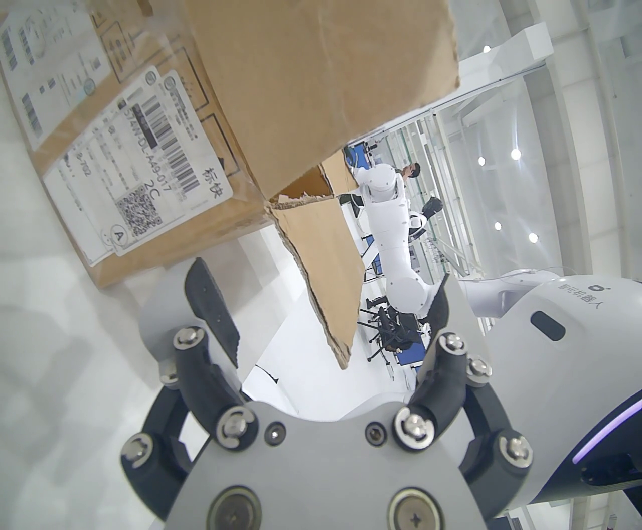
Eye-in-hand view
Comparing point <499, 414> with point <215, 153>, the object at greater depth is point <215, 153>.
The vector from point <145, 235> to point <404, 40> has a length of 16.7 cm.
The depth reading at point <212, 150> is 12.5 cm.
